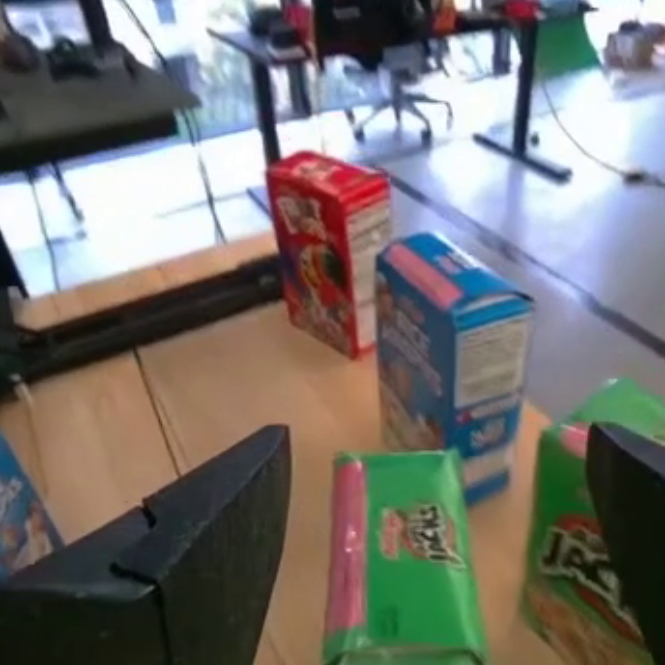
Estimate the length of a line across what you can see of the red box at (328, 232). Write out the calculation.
Actual size: about 12.4 cm
Edges: (328, 159), (328, 343)
Apparent size = 343 - 159 = 184 px
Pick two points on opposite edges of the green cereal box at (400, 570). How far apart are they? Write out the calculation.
Actual size: about 3.7 cm
Edges: (331, 570), (472, 570)
Apparent size = 472 - 331 = 141 px
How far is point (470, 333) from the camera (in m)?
0.26
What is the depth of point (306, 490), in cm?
34.4
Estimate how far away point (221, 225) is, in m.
2.88
